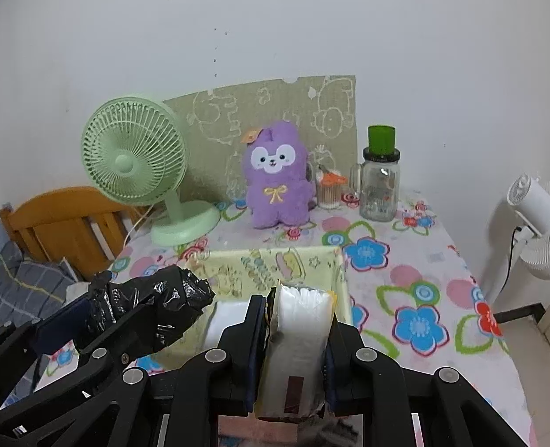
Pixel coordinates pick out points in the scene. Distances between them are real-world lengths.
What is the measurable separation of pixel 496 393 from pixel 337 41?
65.9cm

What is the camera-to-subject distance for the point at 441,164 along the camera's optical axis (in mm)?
576

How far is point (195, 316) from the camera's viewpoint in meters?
0.141

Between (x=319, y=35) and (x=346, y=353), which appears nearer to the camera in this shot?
(x=346, y=353)

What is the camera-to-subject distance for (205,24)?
1.523 ft

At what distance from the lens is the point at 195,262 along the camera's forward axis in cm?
34.2

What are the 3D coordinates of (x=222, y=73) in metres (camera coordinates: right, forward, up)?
(-0.119, 0.529, 0.332)

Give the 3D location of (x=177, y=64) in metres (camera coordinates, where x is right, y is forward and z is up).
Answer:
(-0.227, 0.518, 0.367)

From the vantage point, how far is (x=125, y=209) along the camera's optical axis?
69.6 centimetres

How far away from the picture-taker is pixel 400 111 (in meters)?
0.528

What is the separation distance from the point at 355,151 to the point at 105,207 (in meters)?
0.720

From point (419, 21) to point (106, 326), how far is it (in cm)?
70.0

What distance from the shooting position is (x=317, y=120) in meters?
0.568

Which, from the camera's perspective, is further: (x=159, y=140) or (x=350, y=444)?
(x=159, y=140)

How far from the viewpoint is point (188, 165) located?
65.7cm

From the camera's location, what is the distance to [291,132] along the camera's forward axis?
0.558 metres

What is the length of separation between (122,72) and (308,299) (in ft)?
2.352

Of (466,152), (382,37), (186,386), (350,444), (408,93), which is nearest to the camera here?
(186,386)

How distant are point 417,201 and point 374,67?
0.321m

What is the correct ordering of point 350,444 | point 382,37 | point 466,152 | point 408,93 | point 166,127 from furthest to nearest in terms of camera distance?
point 466,152, point 408,93, point 382,37, point 166,127, point 350,444

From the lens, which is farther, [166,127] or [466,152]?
[466,152]

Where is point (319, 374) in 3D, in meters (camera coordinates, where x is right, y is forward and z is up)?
(0.014, 0.079, -0.050)

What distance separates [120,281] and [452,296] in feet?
1.935
